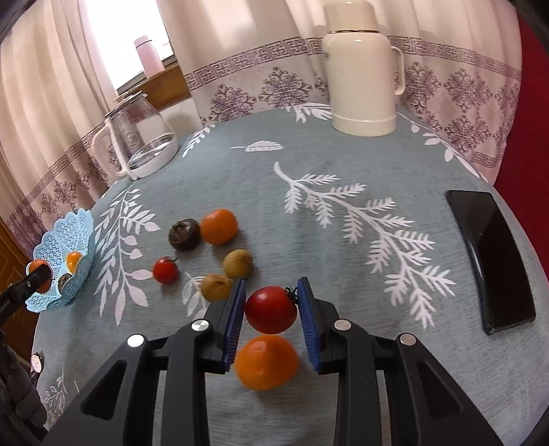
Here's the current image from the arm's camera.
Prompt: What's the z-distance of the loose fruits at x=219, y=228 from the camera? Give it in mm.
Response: 213 mm.

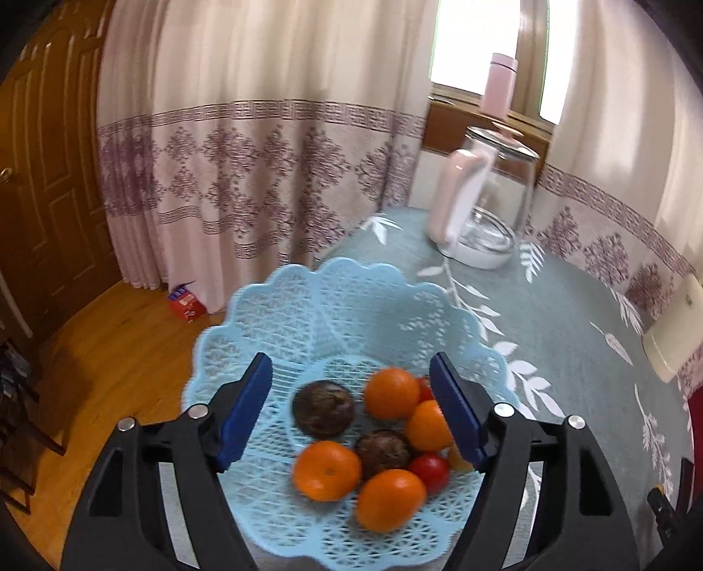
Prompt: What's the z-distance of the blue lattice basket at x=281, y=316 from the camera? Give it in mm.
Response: 195 mm.

